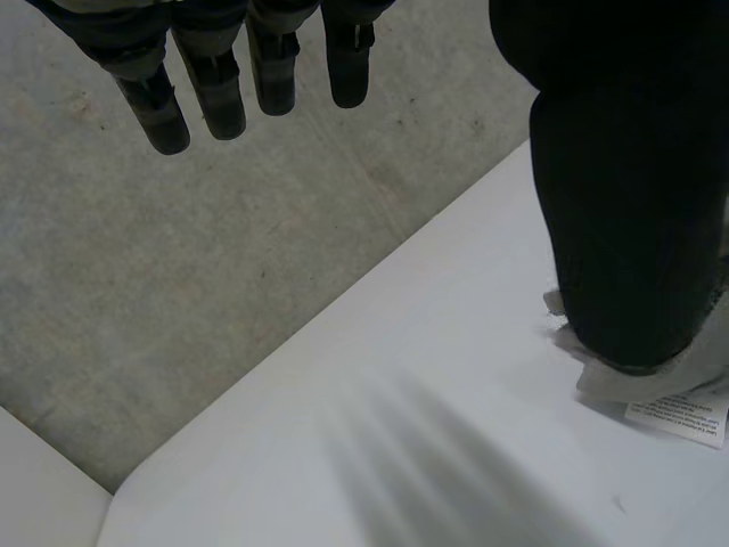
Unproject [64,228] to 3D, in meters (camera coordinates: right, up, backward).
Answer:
(-0.387, 0.063, -0.569)

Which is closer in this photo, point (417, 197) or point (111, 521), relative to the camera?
point (111, 521)

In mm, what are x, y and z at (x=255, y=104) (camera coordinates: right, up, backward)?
(-153, 242, -622)

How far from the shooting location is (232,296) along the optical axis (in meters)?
0.650

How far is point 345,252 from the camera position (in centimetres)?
69.8

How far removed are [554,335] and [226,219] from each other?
46.7 centimetres

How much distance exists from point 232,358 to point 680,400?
0.564 metres

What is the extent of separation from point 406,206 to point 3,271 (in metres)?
0.554

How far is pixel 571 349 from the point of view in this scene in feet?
1.040

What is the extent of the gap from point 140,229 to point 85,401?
9.70 inches

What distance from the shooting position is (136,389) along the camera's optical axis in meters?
0.623

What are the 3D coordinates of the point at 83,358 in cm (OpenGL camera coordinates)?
(-37.9, -10.9, -59.6)

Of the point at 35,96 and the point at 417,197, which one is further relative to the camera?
the point at 417,197

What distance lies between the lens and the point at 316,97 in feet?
2.127

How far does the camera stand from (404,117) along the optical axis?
0.697 meters

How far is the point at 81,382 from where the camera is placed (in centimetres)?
59.9

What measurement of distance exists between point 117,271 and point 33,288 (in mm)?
100

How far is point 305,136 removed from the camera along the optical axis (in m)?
0.652

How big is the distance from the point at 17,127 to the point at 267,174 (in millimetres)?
302

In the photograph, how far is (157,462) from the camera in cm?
60.3
